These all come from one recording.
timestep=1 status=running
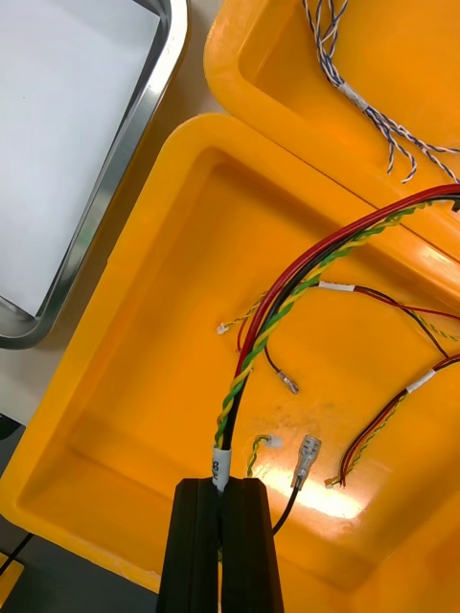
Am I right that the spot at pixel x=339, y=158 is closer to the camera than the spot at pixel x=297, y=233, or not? Yes.
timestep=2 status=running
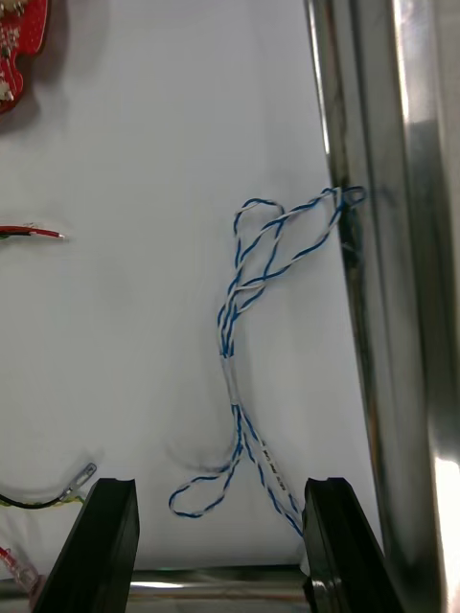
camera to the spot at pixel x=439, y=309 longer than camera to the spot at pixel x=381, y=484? No.
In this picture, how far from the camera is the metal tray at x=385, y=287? About 12.8 centimeters.
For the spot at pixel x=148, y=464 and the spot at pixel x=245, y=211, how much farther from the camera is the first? About 2.4 centimeters.
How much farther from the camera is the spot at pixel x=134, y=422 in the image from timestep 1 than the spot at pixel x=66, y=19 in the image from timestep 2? 16.9 centimeters.
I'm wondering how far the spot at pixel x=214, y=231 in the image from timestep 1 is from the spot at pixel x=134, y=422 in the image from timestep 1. About 16.9 centimeters.
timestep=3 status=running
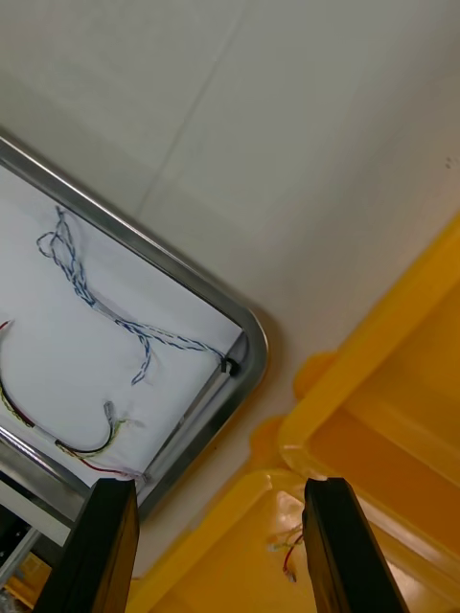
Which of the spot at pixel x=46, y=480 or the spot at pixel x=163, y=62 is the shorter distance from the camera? The spot at pixel x=163, y=62.
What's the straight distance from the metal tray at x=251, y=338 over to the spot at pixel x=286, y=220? About 7.6 centimeters.
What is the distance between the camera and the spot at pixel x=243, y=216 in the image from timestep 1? About 24.9 centimeters.
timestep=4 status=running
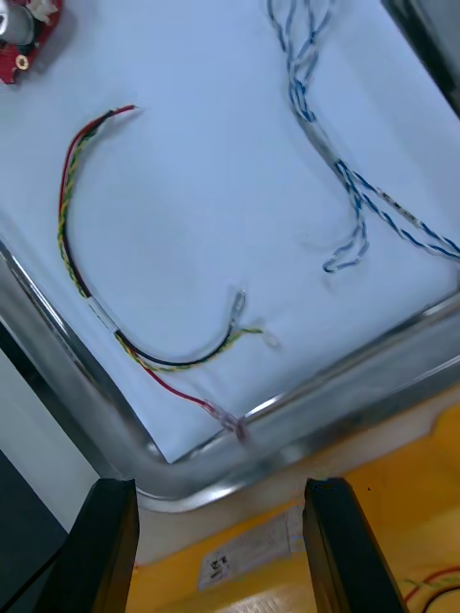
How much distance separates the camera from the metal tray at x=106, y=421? About 20.5 centimeters.
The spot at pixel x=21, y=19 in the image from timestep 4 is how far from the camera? About 16.2 centimeters.
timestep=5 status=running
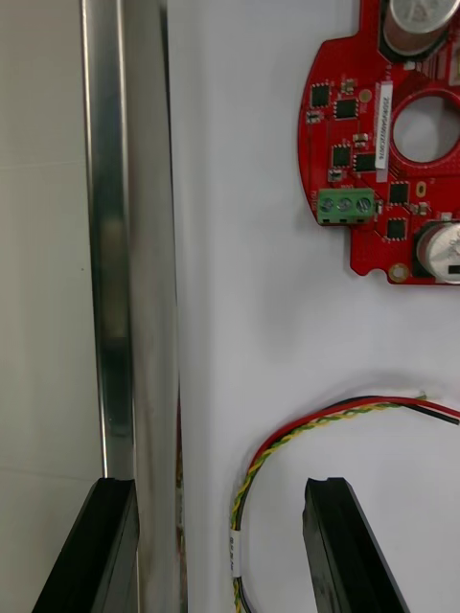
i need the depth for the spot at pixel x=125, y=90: About 9.7 centimeters.
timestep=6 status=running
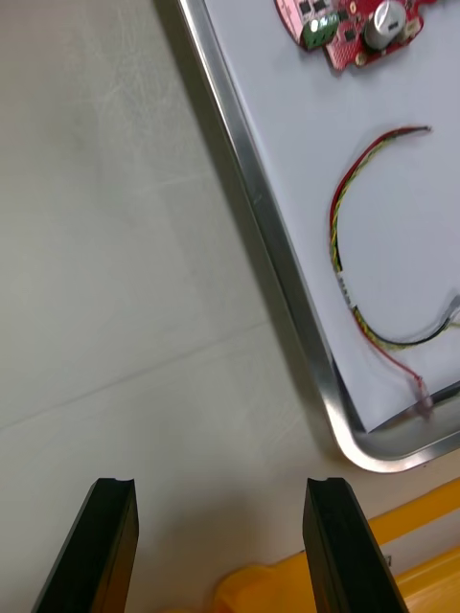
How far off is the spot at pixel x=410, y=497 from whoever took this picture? About 26.3 centimeters.
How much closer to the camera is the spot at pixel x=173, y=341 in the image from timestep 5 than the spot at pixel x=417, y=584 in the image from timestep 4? 8.0 centimeters.
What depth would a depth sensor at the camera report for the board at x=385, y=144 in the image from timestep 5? About 11.1 centimeters.
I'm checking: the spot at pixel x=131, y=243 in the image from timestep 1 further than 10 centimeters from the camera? Yes.
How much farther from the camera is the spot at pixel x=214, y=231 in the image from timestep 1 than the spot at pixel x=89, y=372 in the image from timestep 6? 3.4 centimeters.
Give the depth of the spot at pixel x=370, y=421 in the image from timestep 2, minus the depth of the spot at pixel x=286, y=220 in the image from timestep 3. -8.7 centimeters.
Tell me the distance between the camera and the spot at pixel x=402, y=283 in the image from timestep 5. About 11.8 centimeters.
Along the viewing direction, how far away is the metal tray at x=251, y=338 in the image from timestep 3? About 23.1 centimeters.
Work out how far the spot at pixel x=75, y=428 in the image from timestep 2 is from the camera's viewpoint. About 16.8 centimeters.
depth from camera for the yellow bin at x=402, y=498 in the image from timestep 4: About 15.6 centimeters.
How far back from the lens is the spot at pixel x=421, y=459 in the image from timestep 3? About 26.2 centimeters.
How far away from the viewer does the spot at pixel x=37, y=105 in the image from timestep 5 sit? About 12.8 centimeters.
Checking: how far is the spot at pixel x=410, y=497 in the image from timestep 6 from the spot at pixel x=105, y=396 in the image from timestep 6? About 22.0 centimeters.
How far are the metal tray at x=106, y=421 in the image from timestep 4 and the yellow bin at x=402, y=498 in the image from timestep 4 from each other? About 14.7 centimeters.
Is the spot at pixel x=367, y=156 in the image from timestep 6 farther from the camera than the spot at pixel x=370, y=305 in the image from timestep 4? Yes.
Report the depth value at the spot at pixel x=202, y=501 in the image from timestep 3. About 31.6 centimeters.
